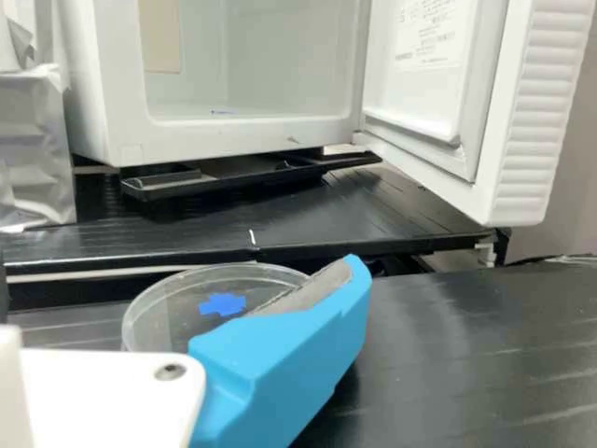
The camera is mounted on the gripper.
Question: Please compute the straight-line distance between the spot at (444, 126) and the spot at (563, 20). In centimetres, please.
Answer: Roughly 9.2 cm in a straight line.

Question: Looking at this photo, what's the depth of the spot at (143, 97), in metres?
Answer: 0.336 m or so.

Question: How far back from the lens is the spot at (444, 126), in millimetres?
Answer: Approximately 280 mm.

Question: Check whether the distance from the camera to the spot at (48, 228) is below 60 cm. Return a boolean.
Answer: True

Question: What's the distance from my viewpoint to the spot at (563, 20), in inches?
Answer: 7.8 in.

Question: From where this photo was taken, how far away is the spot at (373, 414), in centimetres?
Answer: The camera is 14.3 cm from the spot at (373, 414).

